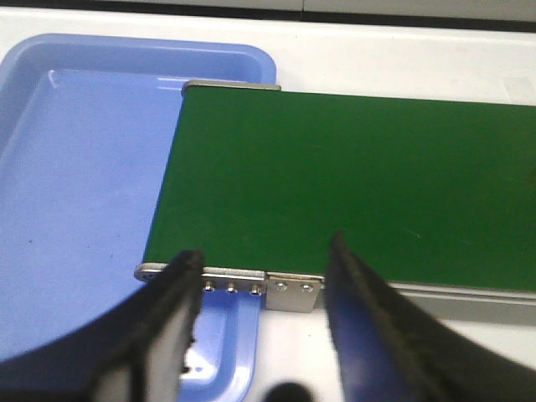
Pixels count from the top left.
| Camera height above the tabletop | 310 mm. |
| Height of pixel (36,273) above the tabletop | 0 mm. |
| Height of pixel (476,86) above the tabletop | 0 mm. |
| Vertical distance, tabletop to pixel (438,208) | 68 mm. |
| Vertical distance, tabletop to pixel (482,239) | 68 mm. |
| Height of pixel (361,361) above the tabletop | 211 mm. |
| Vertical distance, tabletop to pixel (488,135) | 68 mm. |
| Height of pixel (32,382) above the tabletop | 246 mm. |
